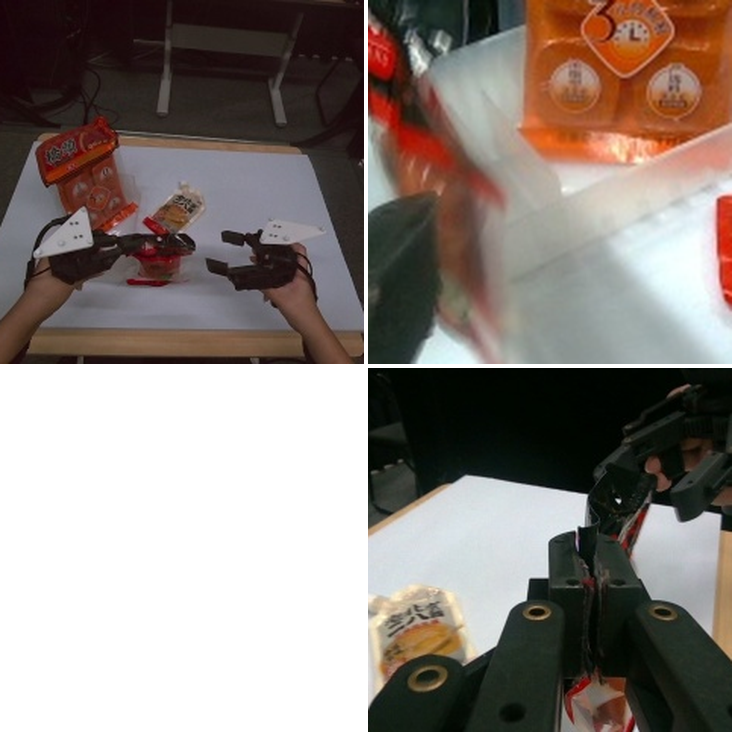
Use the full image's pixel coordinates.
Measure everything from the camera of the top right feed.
What's the 3D distance point (550, 39) to the blurred red packet seen at (444, 176) in mm? Roughly is fine. Answer in JSON.
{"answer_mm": 246}
What's the 3D distance point (670, 302) to point (567, 154) in mm? Roughly is fine. Answer in JSON.
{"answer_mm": 149}
What's the 3D distance point (700, 362) to point (384, 129) in mm? Roughly is fine. Answer in JSON.
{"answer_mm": 192}
What's the 3D distance point (627, 46) to point (723, 262) in mm? Roughly is fine. Answer in JSON.
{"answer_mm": 158}
How far into the scene is the blurred red packet seen at (444, 176), counting from the camera in mm? Roughly is fine. Answer in JSON.
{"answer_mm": 159}
Need depth of point (700, 362) from the camera. Answer in mm. Roughly is fine. Answer in JSON.
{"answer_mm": 268}
Can you tell how far point (627, 46) is from the camera in mm? Roughly is fine. Answer in JSON.
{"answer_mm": 368}
Give the depth of point (670, 302) relative to the camera. Answer in mm. Roughly is fine. Answer in JSON.
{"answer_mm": 300}
